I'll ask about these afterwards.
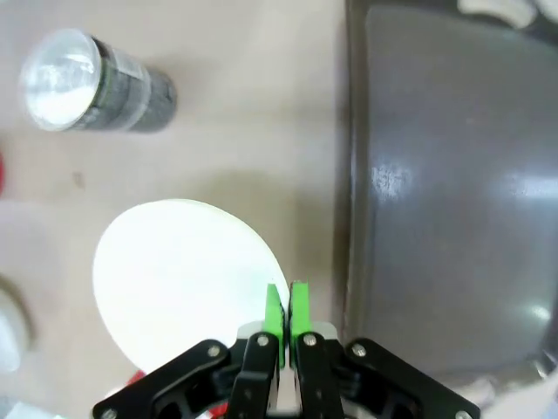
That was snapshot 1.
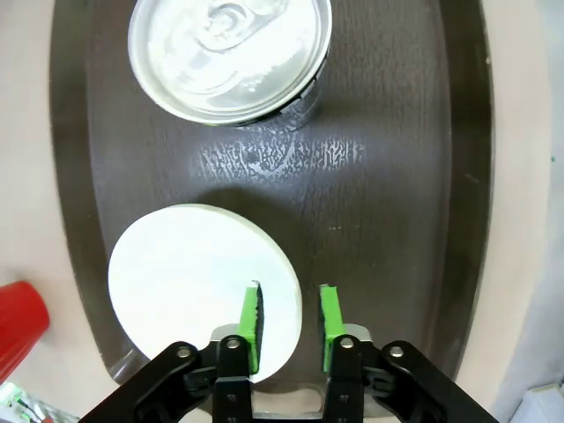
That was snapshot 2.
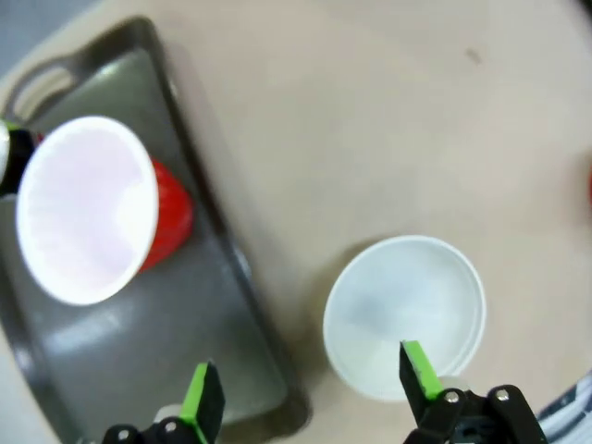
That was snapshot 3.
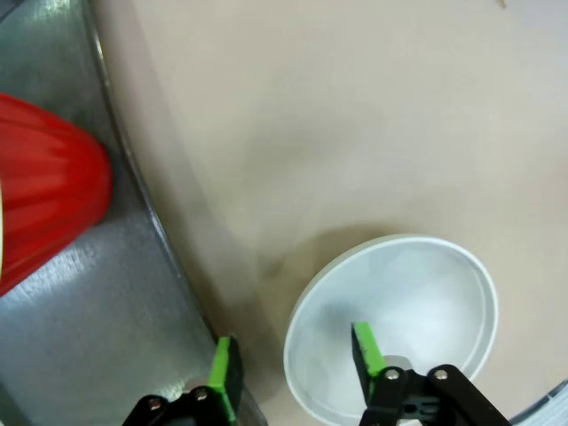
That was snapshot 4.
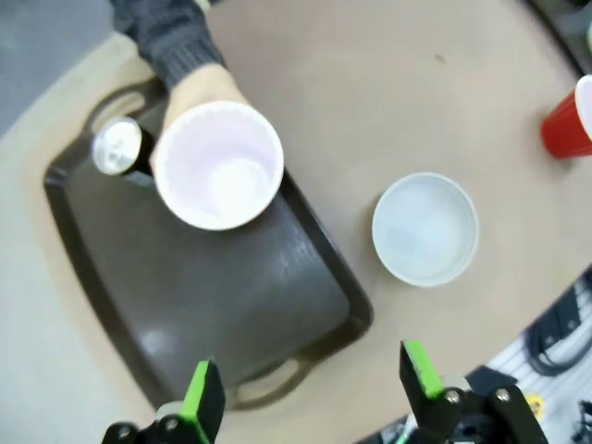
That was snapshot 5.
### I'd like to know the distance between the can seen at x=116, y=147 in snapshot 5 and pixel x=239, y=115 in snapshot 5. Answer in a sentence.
A string stretched from the can seen at x=116, y=147 in snapshot 5 to pixel x=239, y=115 in snapshot 5 would measure 110 mm.

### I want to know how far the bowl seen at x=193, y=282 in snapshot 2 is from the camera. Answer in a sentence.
The estimated depth of the bowl seen at x=193, y=282 in snapshot 2 from the camera is 157 mm.

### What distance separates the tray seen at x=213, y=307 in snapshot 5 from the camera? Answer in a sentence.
Seen from the camera, the tray seen at x=213, y=307 in snapshot 5 lies at a depth of 358 mm.

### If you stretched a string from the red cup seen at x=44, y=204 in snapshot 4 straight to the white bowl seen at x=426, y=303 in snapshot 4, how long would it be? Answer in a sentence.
The direct distance between the red cup seen at x=44, y=204 in snapshot 4 and the white bowl seen at x=426, y=303 in snapshot 4 works out to 201 mm.

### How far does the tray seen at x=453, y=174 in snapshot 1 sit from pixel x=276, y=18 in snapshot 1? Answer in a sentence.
The real-world distance between pixel x=276, y=18 in snapshot 1 and the tray seen at x=453, y=174 in snapshot 1 is approximately 184 mm.

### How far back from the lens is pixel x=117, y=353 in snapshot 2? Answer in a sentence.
Measured from the camera, pixel x=117, y=353 in snapshot 2 is 237 mm away.

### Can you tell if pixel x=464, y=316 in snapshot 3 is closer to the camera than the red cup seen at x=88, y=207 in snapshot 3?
no

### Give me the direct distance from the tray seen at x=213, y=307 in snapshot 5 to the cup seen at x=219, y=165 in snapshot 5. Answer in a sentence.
Taking depth into account, the tray seen at x=213, y=307 in snapshot 5 and the cup seen at x=219, y=165 in snapshot 5 are 155 mm apart.

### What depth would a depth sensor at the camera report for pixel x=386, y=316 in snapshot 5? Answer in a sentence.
The scene depth at pixel x=386, y=316 in snapshot 5 is 354 mm.

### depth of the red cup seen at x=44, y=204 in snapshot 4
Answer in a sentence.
Looking through the camera, the red cup seen at x=44, y=204 in snapshot 4 is about 91 mm away.

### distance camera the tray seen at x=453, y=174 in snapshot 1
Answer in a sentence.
The distance between the lens and the tray seen at x=453, y=174 in snapshot 1 is 225 mm.

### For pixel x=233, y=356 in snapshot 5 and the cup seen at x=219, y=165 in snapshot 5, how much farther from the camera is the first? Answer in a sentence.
The front-to-back separation from the cup seen at x=219, y=165 in snapshot 5 back to pixel x=233, y=356 in snapshot 5 is 48 mm.

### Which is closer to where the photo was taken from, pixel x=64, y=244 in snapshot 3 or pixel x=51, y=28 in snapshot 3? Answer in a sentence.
Of the two, pixel x=64, y=244 in snapshot 3 and pixel x=51, y=28 in snapshot 3, the one nearest the camera is pixel x=64, y=244 in snapshot 3.

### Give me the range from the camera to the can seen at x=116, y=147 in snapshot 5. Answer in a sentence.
The scene depth at the can seen at x=116, y=147 in snapshot 5 is 255 mm.

